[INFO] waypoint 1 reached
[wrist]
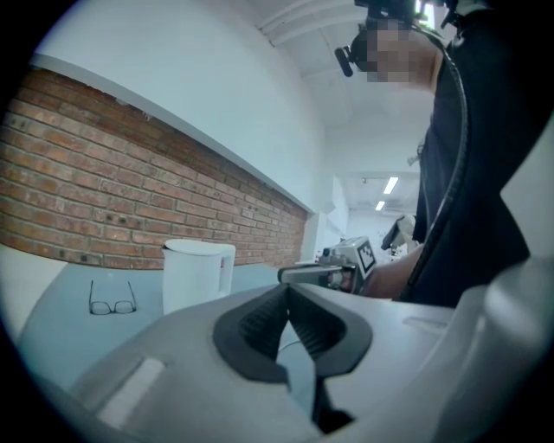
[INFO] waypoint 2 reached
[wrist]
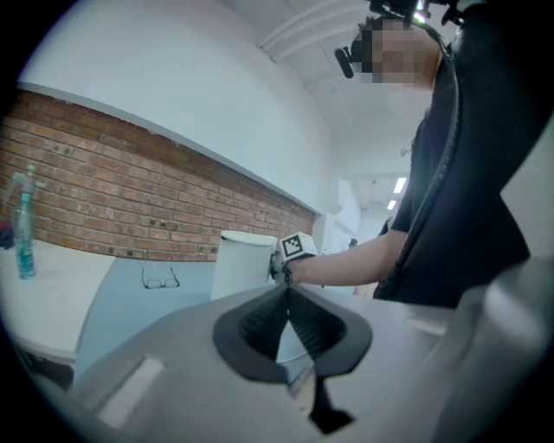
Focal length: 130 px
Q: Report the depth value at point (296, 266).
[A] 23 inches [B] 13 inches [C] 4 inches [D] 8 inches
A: [B] 13 inches
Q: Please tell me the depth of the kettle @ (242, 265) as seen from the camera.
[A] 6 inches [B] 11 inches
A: [B] 11 inches
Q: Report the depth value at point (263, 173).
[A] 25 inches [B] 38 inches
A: [B] 38 inches
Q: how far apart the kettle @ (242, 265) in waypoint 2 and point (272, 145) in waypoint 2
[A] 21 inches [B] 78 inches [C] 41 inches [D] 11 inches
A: [C] 41 inches
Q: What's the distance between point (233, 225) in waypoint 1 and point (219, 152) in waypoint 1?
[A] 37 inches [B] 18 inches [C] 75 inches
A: [B] 18 inches
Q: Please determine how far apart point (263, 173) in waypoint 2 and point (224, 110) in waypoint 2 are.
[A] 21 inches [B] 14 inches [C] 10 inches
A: [A] 21 inches
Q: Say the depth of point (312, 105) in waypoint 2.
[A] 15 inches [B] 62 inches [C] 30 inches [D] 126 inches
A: [B] 62 inches
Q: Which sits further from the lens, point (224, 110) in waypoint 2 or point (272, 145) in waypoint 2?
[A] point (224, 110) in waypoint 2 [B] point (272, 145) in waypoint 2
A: [B] point (272, 145) in waypoint 2
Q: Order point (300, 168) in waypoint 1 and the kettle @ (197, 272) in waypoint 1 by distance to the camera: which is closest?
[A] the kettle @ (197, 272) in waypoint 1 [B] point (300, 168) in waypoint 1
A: [A] the kettle @ (197, 272) in waypoint 1
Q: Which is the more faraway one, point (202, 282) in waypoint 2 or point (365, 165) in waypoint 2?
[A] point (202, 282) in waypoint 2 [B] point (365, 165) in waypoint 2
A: [B] point (365, 165) in waypoint 2
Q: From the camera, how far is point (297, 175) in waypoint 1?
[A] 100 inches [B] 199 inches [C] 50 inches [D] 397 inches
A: [C] 50 inches
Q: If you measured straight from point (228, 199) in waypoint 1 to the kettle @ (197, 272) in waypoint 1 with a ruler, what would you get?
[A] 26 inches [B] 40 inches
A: [A] 26 inches
